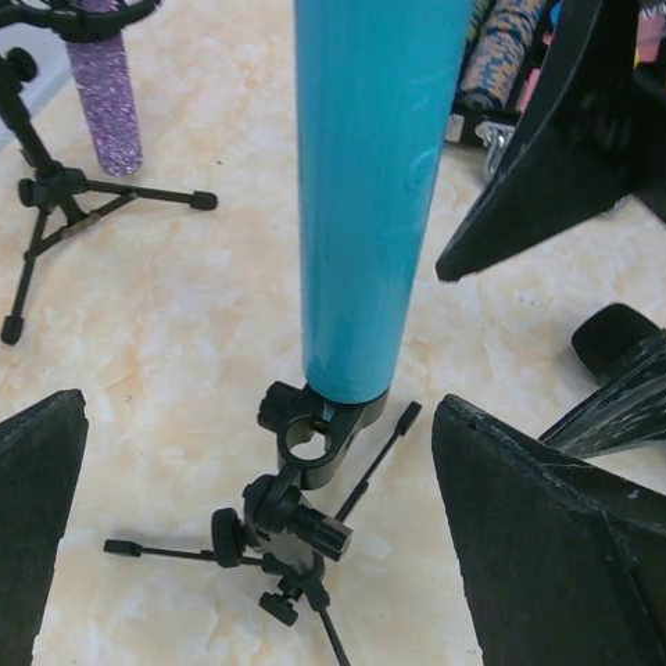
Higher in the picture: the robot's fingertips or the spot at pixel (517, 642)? the robot's fingertips
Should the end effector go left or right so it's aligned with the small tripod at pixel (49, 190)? left
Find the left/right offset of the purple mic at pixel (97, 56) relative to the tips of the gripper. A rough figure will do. left: 10 centimeters
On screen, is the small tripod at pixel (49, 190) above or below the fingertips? above
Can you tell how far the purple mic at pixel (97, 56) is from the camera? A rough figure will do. 39 centimeters
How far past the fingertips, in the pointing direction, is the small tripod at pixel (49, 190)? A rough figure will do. 28 centimeters
